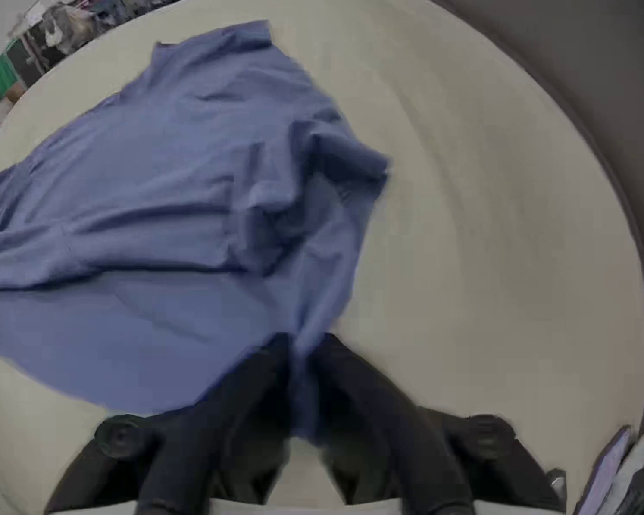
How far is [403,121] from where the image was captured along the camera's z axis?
0.172m

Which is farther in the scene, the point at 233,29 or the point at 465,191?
the point at 233,29

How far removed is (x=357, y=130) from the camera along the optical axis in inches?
6.49

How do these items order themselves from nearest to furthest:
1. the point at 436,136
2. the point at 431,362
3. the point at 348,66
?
the point at 431,362
the point at 436,136
the point at 348,66

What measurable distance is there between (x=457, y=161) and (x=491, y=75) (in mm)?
236

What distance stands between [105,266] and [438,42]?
52.8cm

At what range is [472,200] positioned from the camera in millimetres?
149

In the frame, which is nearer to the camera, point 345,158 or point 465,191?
point 465,191

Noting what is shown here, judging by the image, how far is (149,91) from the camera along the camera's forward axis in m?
0.181

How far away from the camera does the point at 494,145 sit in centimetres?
17.2

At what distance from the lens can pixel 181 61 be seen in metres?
0.185

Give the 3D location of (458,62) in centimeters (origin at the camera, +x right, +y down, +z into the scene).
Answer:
(19.4, -25.6, 22.8)

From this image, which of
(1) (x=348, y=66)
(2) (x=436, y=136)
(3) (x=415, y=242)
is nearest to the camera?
(3) (x=415, y=242)

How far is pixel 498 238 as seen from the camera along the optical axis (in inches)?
5.54

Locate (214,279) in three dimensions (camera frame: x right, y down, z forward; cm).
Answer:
(-8.4, 1.8, 18.0)

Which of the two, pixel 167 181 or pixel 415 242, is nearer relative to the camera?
pixel 415 242

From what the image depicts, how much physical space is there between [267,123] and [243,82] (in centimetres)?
8.7

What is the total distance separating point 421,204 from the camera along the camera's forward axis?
14.6 cm

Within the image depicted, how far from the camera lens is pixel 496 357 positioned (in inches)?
4.57

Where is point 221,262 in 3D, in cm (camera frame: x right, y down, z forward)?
(-7.6, 0.4, 17.5)

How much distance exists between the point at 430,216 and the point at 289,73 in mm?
229

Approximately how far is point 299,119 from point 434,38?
30.3 centimetres

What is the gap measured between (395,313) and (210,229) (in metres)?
0.148
